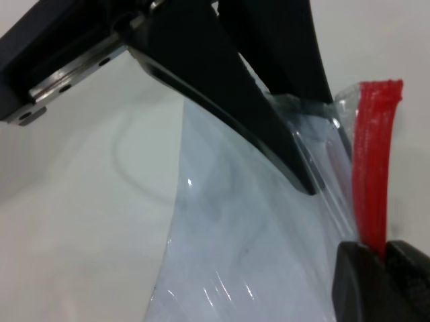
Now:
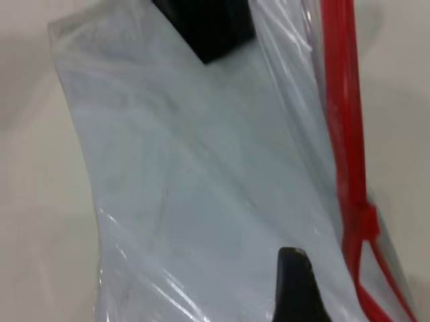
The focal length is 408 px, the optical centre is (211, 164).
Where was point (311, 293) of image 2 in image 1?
on the gripper
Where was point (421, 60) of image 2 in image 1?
out of view
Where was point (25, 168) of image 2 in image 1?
[48, 202]
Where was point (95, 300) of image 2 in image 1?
out of view
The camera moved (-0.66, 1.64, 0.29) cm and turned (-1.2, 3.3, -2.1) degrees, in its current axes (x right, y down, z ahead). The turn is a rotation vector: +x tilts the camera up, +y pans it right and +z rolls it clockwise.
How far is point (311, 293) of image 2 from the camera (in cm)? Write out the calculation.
In image 1: it moves with the camera, so can't triangulate
Depth by eye ~ 9.7 cm
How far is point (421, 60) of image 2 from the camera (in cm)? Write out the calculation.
In image 1: out of view, so can't triangulate
Depth by eye ~ 28.0 cm
